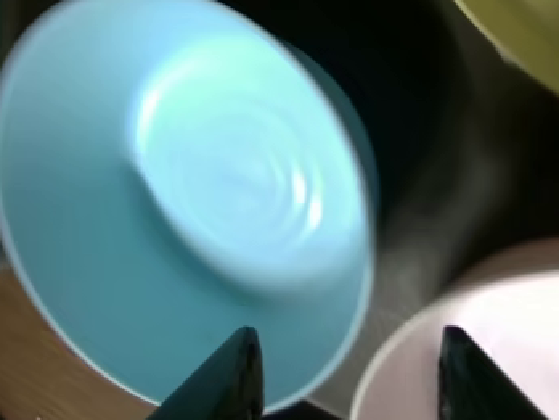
How far does the TCP still need to travel forward to reach the level of the light blue bowl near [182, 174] in cm? A rough figure will do.
around 10 centimetres
How far laterally do the gripper fingers have to travel to be aligned with the light blue bowl in cm? A rough figure will do.
left: 6 centimetres
